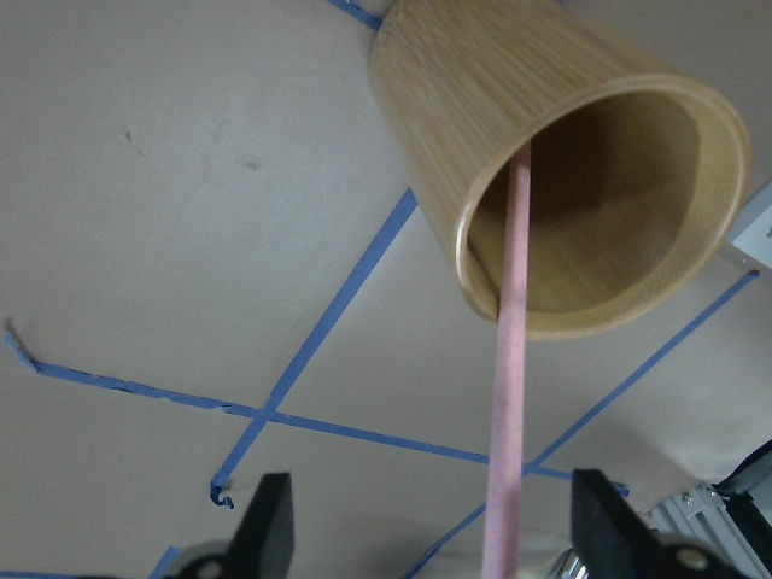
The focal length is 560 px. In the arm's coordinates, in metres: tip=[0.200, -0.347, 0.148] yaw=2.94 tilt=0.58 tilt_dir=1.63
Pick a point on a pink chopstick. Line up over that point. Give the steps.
Pink chopstick: pixel (514, 362)
Spot straight below the gripper: (357, 217)
Gap right in the image ~ 0.022 m
Gap up in the image ~ 0.043 m, ignoring height (the point only appears below the landing spot because of the viewpoint)
Image right, in the arm's axes = (cos(yaw), sin(yaw)) = (cos(2.94), sin(2.94)) = (-0.980, 0.200)
Image up, in the arm's axes = (-sin(yaw), cos(yaw)) = (-0.200, -0.980)
Move = gap right * image right + gap up * image up = 0.022 * (-0.980, 0.200) + 0.043 * (-0.200, -0.980) = (-0.030, -0.038) m
Goal = tip + move = (0.200, -0.347) + (-0.030, -0.038) = (0.170, -0.385) m
Distance to move = sqrt((-0.030)**2 + (-0.038)**2) = 0.048 m
Lined up before moving (within 0.02 m)? 0.048 >= 0.02, so no
